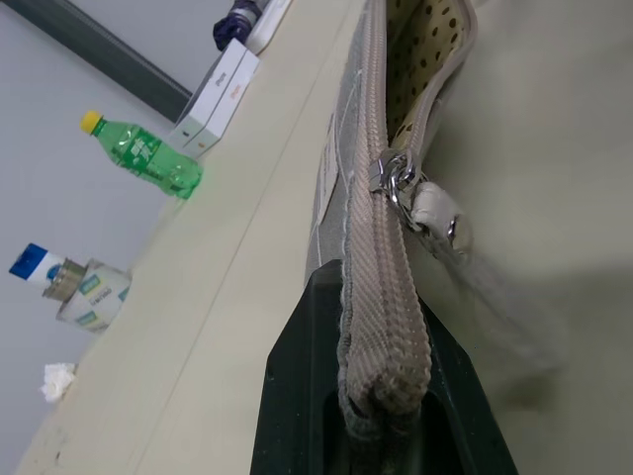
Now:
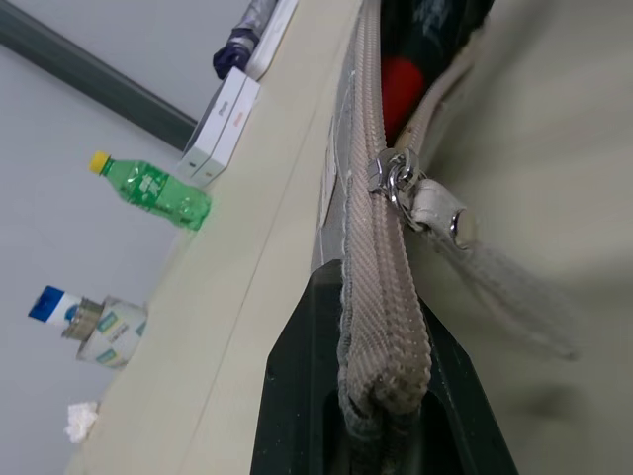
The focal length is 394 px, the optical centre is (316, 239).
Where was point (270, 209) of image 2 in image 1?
[262, 181]
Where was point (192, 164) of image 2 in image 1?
[185, 133]
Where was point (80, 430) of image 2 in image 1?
[56, 390]
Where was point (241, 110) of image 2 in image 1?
[239, 82]
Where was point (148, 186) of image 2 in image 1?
[140, 150]
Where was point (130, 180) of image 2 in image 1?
[121, 143]
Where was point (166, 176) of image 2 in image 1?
[159, 142]
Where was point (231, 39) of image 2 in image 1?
[234, 9]
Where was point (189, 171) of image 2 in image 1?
[182, 140]
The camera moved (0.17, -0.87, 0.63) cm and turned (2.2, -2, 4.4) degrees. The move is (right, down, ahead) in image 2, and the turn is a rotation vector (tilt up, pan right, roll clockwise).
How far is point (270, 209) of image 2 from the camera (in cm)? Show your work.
Same point in image 1: (262, 181)
Lens distortion: small
Corrected for the turn = (262, 181) rotated by (-2.2, 2, -4.4) degrees = (272, 200)
Shift in y = 200 − 209 = -9 px, too small to triangulate
Estimated depth ≈ 35.1 cm
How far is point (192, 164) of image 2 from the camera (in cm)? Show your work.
Same point in image 1: (185, 133)
Lens distortion: small
Corrected for the turn = (185, 133) rotated by (-2.2, 2, -4.4) degrees = (194, 160)
Shift in y = 160 − 164 = -4 px, too small to triangulate
Estimated depth ≈ 58.4 cm
